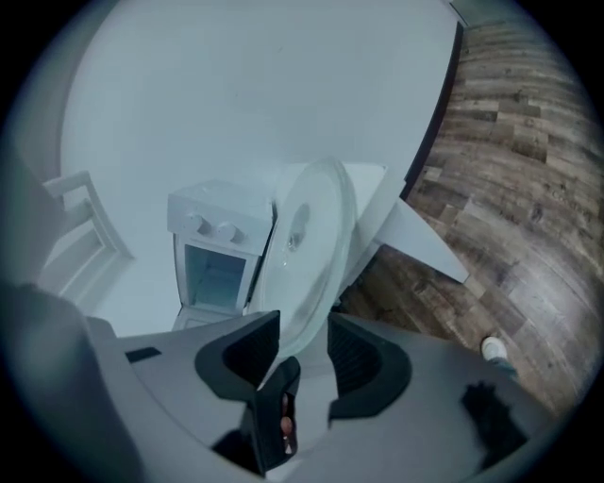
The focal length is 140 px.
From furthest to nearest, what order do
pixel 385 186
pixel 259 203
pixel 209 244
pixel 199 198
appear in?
pixel 259 203
pixel 209 244
pixel 199 198
pixel 385 186

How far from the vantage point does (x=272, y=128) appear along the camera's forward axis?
1.541 ft

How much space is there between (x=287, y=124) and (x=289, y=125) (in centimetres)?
1.1

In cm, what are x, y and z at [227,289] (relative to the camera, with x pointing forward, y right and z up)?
(58.9, -34.2, -20.6)

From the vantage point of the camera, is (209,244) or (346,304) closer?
(209,244)

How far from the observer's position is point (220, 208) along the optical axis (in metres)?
0.267

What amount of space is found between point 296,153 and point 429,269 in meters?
0.848

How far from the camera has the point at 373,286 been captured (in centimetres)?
88.4

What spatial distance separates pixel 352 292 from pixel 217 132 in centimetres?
125.6

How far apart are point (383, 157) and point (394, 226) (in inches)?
27.92

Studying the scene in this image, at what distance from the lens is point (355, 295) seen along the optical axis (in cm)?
100.7

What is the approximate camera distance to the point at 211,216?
0.268 meters

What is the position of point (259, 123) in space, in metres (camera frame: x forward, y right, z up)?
(0.448, -0.173, 0.478)

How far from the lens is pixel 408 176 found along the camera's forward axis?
2.307ft

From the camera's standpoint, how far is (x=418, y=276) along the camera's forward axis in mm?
625

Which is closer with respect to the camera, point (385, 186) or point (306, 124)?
point (385, 186)

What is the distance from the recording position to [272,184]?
589 millimetres
